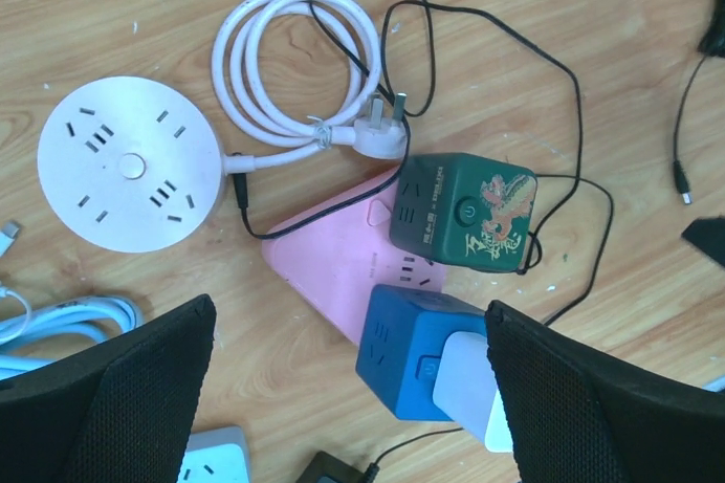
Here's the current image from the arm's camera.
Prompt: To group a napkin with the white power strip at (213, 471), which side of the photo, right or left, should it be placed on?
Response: left

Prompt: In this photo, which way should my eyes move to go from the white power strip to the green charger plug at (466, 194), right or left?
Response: right

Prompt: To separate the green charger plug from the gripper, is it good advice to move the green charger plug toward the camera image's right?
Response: yes

